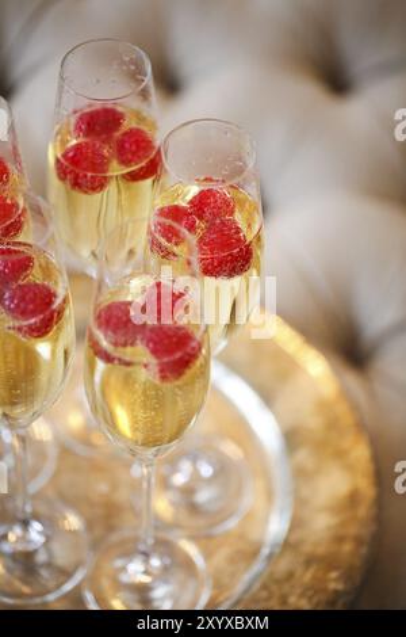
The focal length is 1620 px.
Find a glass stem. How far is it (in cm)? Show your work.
Position in the image: (148, 504)
Edges: (146, 555), (148, 458)
Span in pixels = √((148 - 146)² + (555 - 458)²) = 97 px
Physical span ≈ 4.8 cm
Distance = focal length × physical span / span in pixels = 1620 × 4.8 / 97 = 80.2 cm
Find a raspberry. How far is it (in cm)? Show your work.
Position in the image: (223, 250)
Edges: (222, 220), (228, 278)
Span in pixels = √((228 - 222)² + (278 - 220)²) = 58 px
Physical span ≈ 2.8 cm
Distance = focal length × physical span / span in pixels = 1620 × 2.8 / 58 = 78.2 cm
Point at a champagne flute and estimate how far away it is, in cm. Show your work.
Position in the image: (98, 174)
Edges: (73, 450), (110, 39)
Span in pixels = √((110 - 73)² + (450 - 39)²) = 413 px
Physical span ≈ 20.7 cm
Distance = focal length × physical span / span in pixels = 1620 × 20.7 / 413 = 81.2 cm
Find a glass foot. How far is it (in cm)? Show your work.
Position in the image: (146, 575)
Edges: (87, 576), (206, 575)
Span in pixels = √((206 - 87)² + (576 - 575)²) = 119 px
Physical span ≈ 6.1 cm
Distance = focal length × physical span / span in pixels = 1620 × 6.1 / 119 = 83.0 cm
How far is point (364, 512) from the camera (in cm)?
84.2
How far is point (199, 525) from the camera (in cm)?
85.2
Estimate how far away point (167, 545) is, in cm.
85.0
